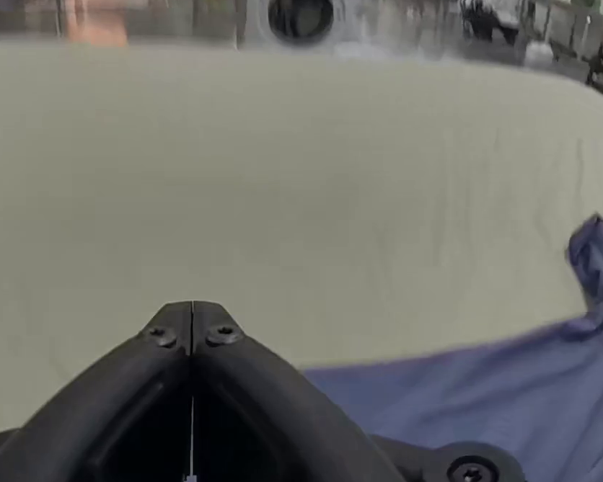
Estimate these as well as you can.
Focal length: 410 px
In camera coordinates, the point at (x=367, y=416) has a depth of 27.7 cm.
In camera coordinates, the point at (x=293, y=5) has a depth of 189.7 cm.
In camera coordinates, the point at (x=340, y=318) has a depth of 34.3 cm.
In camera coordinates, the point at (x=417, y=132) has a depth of 64.3 cm.
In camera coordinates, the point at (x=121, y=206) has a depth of 39.0 cm.
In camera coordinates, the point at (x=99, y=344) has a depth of 27.4 cm.
